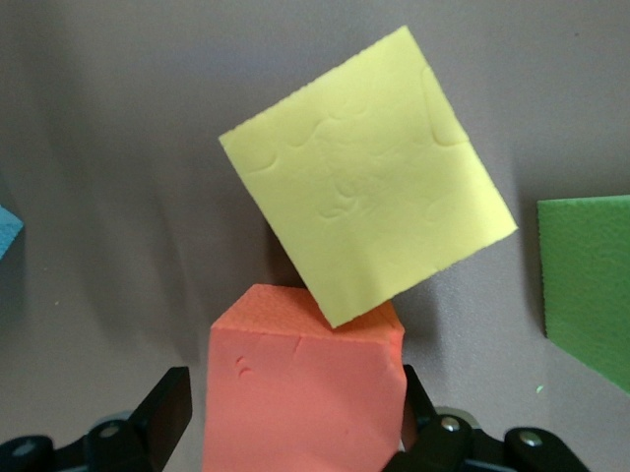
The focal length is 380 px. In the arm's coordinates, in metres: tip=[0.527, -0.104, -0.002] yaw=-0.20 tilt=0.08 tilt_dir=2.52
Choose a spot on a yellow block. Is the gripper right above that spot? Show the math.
Yellow block: pixel (361, 169)
Going straight down, the gripper lands at: (292, 376)
Offset right in the image ≈ 0.027 m
Offset up in the image ≈ 0.082 m
Image right, in the arm's axes = (cos(yaw), sin(yaw)) = (cos(-0.20), sin(-0.20)) = (0.980, -0.199)
Image up, in the arm's axes = (-sin(yaw), cos(yaw)) = (0.199, 0.980)
Move = offset right * image right + offset up * image up = 0.027 * (0.980, -0.199) + 0.082 * (0.199, 0.980) = (0.043, 0.075) m
New position = tip + move = (0.527, -0.104) + (0.043, 0.075) = (0.570, -0.029) m
Distance to move = sqrt(0.043^2 + 0.075^2) = 0.086 m
Lined up (within 0.02 m)? 0.086 >= 0.02, so no
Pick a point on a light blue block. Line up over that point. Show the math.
Light blue block: pixel (12, 225)
Going straight down, the gripper lands at: (292, 376)
Offset right in the image ≈ -0.124 m
Offset up in the image ≈ 0.066 m
Image right, in the arm's axes = (cos(yaw), sin(yaw)) = (cos(-0.20), sin(-0.20)) = (0.980, -0.199)
Image up, in the arm's axes = (-sin(yaw), cos(yaw)) = (0.199, 0.980)
Move = offset right * image right + offset up * image up = -0.124 * (0.980, -0.199) + 0.066 * (0.199, 0.980) = (-0.108, 0.089) m
New position = tip + move = (0.527, -0.104) + (-0.108, 0.089) = (0.419, -0.015) m
Distance to move = sqrt((-0.108)^2 + 0.089^2) = 0.140 m
Already lined up (within 0.02 m)? 0.140 >= 0.02, so no
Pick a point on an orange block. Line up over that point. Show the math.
Orange block: pixel (307, 393)
Going straight down, the gripper lands at: (292, 376)
Offset right in the image ≈ 0.012 m
Offset up in the image ≈ 0.020 m (measured parallel to the ground, though from here the point appears below the landing spot)
Image right, in the arm's axes = (cos(yaw), sin(yaw)) = (cos(-0.20), sin(-0.20)) = (0.980, -0.199)
Image up, in the arm's axes = (-sin(yaw), cos(yaw)) = (0.199, 0.980)
Move = offset right * image right + offset up * image up = 0.012 * (0.980, -0.199) + 0.020 * (0.199, 0.980) = (0.016, 0.017) m
New position = tip + move = (0.527, -0.104) + (0.016, 0.017) = (0.543, -0.087) m
Distance to move = sqrt(0.016^2 + 0.017^2) = 0.023 m
Already lined up (within 0.02 m)? 0.023 >= 0.02, so no
